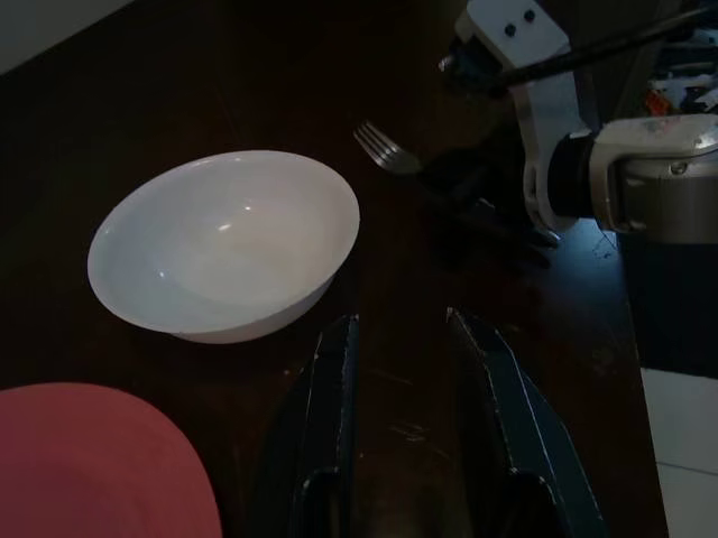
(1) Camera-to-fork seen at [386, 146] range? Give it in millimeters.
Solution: 376mm.
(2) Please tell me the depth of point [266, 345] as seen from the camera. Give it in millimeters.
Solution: 246mm.
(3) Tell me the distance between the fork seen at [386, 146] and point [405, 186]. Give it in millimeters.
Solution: 57mm.
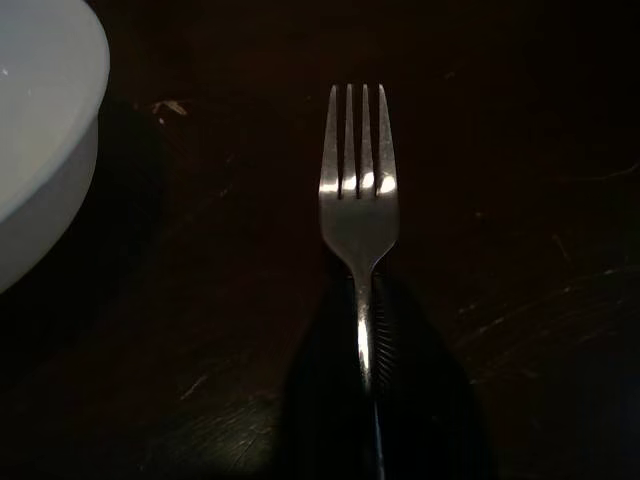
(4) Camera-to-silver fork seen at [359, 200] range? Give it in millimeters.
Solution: 109mm.
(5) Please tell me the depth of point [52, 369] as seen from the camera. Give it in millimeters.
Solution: 107mm.
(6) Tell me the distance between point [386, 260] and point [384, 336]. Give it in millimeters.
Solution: 26mm.
